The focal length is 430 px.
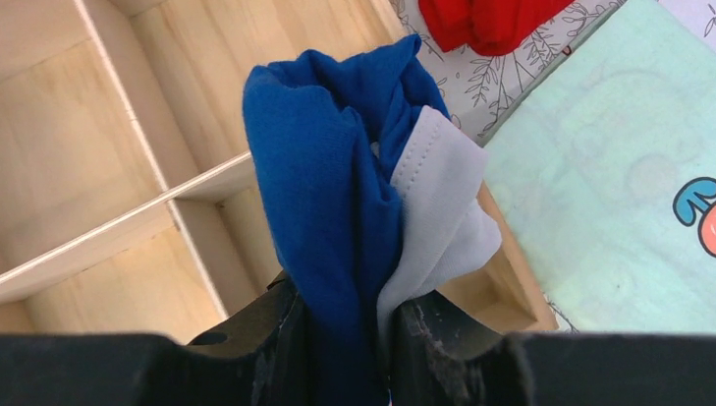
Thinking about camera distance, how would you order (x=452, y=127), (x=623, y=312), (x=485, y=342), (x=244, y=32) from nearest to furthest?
(x=485, y=342)
(x=452, y=127)
(x=623, y=312)
(x=244, y=32)

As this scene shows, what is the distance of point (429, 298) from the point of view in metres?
0.096

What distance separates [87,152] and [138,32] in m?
0.067

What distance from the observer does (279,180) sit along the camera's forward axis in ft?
0.284

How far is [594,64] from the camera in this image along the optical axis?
0.205 meters

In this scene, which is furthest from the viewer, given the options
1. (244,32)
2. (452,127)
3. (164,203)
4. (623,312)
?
(244,32)

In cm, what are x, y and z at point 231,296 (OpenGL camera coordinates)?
(-5.3, -3.9, -17.6)

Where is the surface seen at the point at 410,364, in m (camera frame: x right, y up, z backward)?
(0.009, -0.029, -0.076)

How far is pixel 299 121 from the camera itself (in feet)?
0.288

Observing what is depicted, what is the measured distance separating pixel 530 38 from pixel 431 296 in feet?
0.570

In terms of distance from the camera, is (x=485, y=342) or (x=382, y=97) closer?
(x=485, y=342)

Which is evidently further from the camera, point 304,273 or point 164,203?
point 164,203

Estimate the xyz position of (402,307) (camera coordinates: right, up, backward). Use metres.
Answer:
(0.010, -0.023, -0.092)

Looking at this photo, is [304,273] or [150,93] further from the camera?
[150,93]

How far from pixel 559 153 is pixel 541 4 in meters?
0.069

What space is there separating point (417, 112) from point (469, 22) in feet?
0.419

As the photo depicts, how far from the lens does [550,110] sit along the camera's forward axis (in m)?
0.203

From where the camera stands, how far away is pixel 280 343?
0.070 m

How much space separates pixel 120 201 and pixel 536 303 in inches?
7.80

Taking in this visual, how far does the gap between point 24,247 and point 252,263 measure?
0.386 ft

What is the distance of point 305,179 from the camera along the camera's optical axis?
0.085 m

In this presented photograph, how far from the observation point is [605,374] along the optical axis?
3.2 centimetres

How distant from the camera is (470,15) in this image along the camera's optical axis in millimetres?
195
